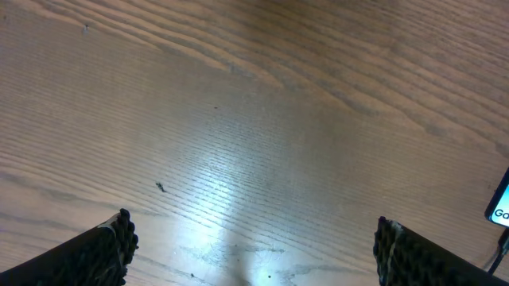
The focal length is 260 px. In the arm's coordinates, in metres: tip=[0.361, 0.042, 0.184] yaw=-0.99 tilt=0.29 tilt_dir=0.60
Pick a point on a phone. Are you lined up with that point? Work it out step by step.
Phone: at (497, 210)
Where the gripper would land: (256, 144)
Gap right in the image: about 0.272 m
Gap up in the image: about -0.071 m
Image right, in the arm's axes = (cos(yaw), sin(yaw)) = (cos(-0.99), sin(-0.99)) = (0.549, -0.836)
Image up, in the arm's axes = (-sin(yaw), cos(yaw)) = (0.836, 0.549)
Move = gap right * image right + gap up * image up = 0.272 * (0.549, -0.836) + (-0.071) * (0.836, 0.549) = (0.090, -0.266) m
Goal = tip + move = (0.361, 0.042) + (0.090, -0.266) = (0.451, -0.224) m
Length of the move = sqrt(0.090^2 + (-0.266)^2) = 0.281 m
Lined up (within 0.02 m)? 0.281 >= 0.02, so no
